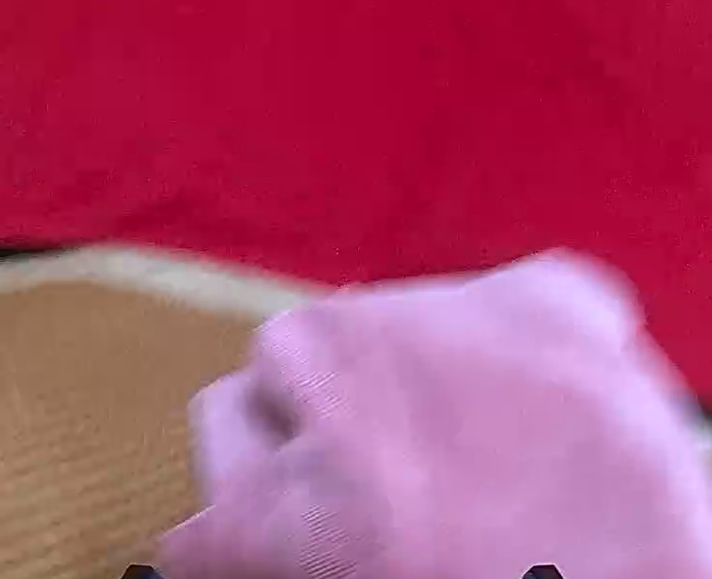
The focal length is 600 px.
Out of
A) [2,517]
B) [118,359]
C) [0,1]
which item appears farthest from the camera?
[0,1]

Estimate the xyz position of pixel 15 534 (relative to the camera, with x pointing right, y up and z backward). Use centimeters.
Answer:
(-16.6, -11.0, -24.0)

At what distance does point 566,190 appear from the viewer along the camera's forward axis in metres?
0.48

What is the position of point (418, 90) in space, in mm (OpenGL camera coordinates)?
(52, 170, -487)

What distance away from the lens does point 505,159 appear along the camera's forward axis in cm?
48.3

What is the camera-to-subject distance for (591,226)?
47.7 centimetres

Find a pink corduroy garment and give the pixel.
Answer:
(465,528)

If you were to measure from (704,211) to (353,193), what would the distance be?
30.8 centimetres

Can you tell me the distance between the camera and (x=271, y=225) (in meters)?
0.48

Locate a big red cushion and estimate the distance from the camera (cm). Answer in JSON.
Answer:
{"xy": [387, 41], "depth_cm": 48.9}

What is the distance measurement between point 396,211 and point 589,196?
16.3 centimetres

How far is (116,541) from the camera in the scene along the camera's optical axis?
0.826ft

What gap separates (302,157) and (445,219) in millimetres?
125

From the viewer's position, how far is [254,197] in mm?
482

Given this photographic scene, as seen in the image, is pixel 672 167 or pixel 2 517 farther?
pixel 672 167

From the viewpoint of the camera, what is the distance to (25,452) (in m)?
0.28

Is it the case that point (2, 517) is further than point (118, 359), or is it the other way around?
point (118, 359)

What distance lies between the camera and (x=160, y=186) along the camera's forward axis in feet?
1.58

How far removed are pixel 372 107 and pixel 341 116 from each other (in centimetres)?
2.6
